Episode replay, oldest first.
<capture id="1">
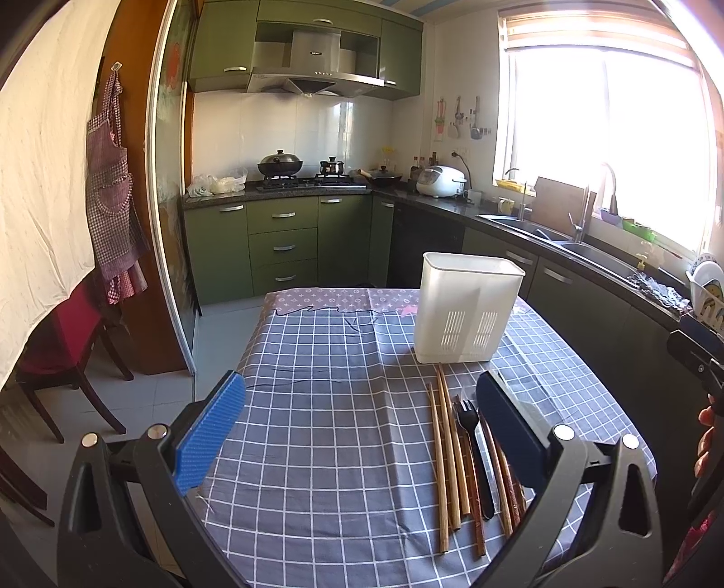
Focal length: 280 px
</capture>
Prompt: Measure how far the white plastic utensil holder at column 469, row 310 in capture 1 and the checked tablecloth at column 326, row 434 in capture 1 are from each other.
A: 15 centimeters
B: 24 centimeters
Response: B: 24 centimeters

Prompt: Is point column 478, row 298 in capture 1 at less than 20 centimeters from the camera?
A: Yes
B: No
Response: B: No

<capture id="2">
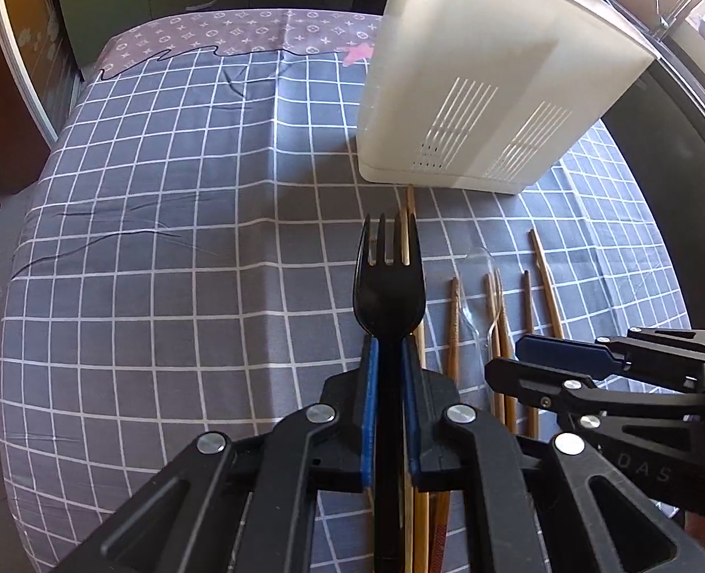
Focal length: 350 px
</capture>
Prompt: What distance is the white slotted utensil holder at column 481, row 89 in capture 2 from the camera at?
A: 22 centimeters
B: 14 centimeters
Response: B: 14 centimeters

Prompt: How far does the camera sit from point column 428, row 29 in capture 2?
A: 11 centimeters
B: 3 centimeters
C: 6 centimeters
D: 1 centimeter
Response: A: 11 centimeters

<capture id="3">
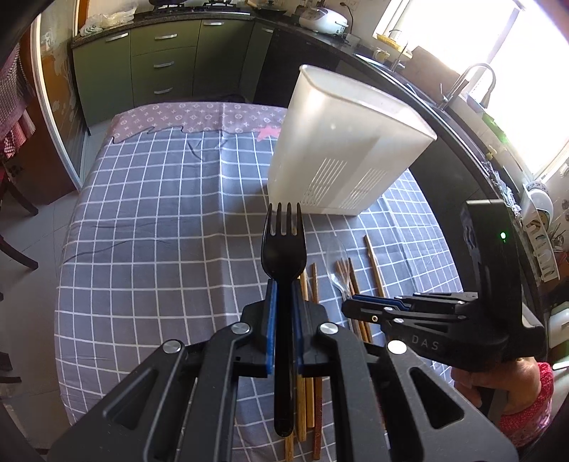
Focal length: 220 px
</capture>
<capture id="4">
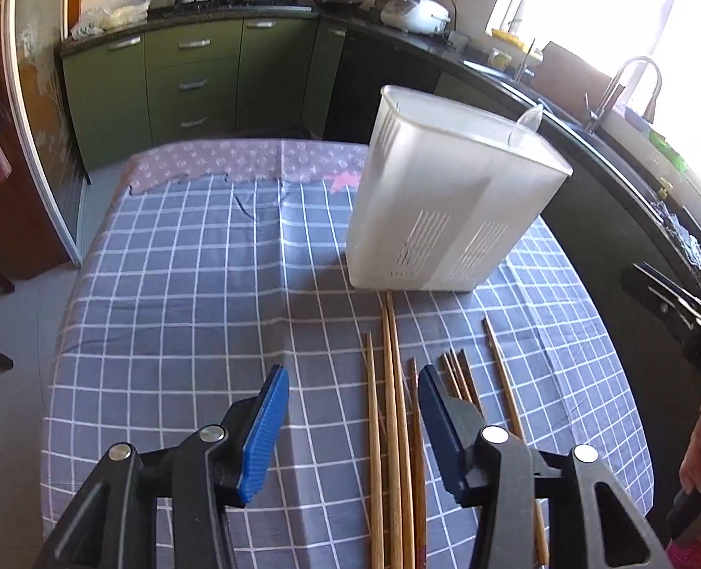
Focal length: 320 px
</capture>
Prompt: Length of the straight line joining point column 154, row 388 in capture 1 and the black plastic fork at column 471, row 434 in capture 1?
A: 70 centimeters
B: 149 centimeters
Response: B: 149 centimeters

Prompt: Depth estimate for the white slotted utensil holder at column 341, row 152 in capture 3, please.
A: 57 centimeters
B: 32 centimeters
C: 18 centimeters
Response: C: 18 centimeters

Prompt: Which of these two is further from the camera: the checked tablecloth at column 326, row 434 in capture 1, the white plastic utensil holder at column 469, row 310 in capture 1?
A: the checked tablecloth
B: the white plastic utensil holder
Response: B: the white plastic utensil holder

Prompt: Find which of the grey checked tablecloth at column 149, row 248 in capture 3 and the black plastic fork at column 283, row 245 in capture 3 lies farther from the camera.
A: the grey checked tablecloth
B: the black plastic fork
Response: A: the grey checked tablecloth

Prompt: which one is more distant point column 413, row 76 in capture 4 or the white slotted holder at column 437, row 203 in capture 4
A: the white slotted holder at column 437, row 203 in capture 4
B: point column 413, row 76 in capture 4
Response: B: point column 413, row 76 in capture 4

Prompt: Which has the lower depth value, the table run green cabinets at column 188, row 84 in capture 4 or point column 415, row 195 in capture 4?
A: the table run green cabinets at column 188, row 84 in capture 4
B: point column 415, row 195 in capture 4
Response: B: point column 415, row 195 in capture 4

